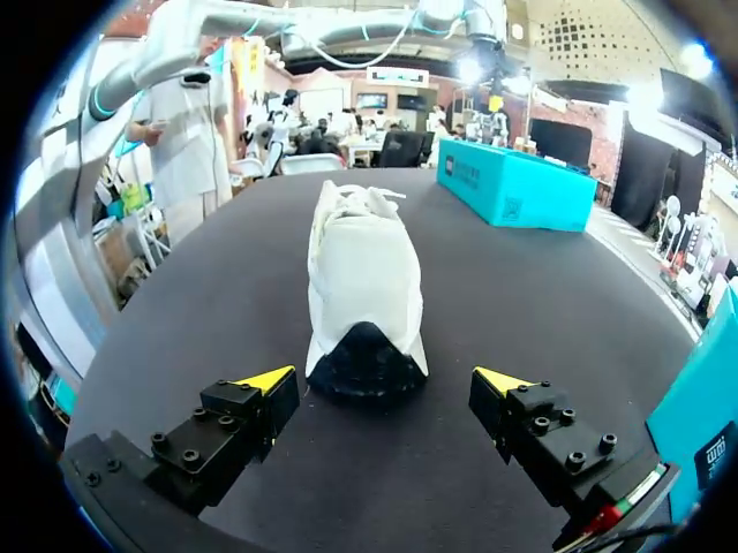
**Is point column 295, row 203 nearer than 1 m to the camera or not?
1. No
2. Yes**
2

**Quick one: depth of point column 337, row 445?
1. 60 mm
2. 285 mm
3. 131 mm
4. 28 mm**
3

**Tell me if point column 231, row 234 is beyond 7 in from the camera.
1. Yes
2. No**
1

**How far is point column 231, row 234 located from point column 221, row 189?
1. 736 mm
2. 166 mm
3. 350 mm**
1

